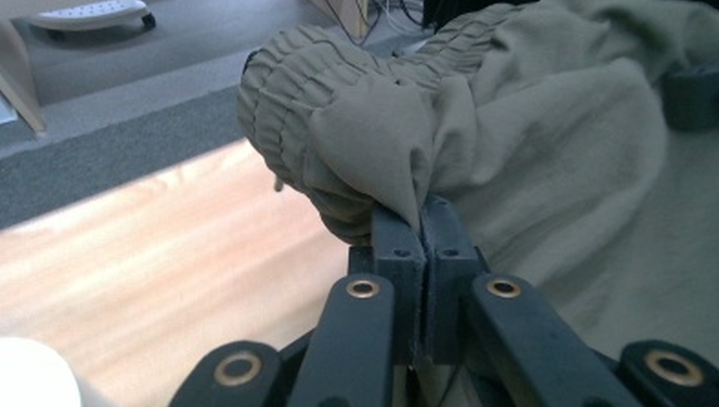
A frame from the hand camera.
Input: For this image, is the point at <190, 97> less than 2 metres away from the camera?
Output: Yes.
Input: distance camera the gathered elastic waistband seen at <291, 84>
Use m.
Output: Approx. 0.11 metres.
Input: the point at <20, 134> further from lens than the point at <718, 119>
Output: Yes.
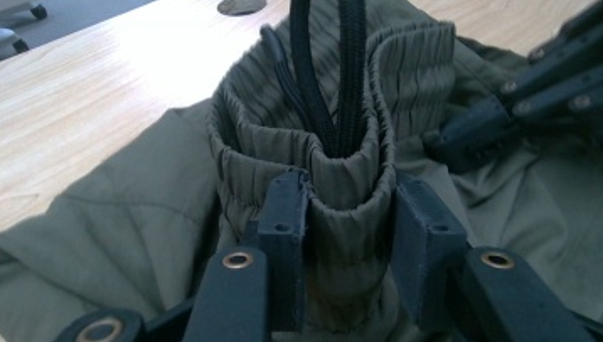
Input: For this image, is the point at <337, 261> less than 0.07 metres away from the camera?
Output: No.
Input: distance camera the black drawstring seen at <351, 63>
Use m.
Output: Approx. 0.10 metres.
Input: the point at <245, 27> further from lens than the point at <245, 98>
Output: Yes.
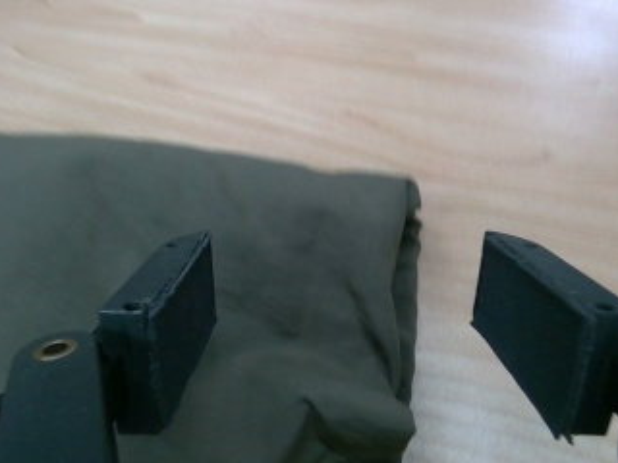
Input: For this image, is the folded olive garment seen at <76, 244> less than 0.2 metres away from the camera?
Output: Yes.
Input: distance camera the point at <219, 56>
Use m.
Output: Approx. 0.24 metres.
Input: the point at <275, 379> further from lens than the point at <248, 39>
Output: No.
